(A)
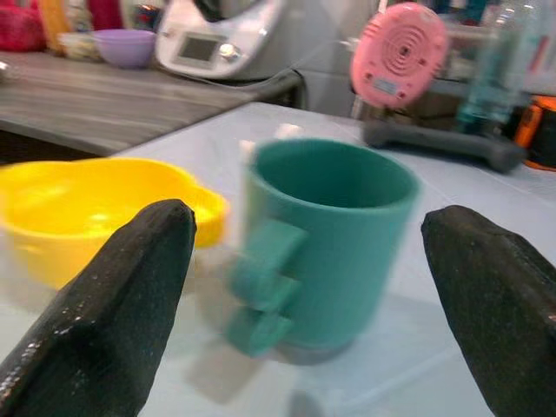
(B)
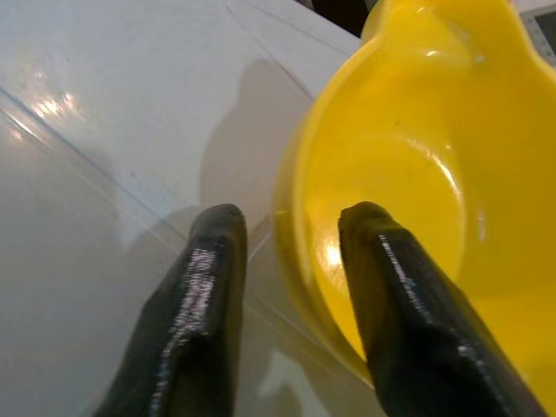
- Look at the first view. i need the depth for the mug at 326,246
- ~0.138 metres
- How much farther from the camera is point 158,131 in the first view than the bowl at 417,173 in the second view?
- 0.325 metres
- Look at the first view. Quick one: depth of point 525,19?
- ~0.463 metres
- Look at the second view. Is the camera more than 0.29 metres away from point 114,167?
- no
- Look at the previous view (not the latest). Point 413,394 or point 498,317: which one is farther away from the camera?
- point 413,394
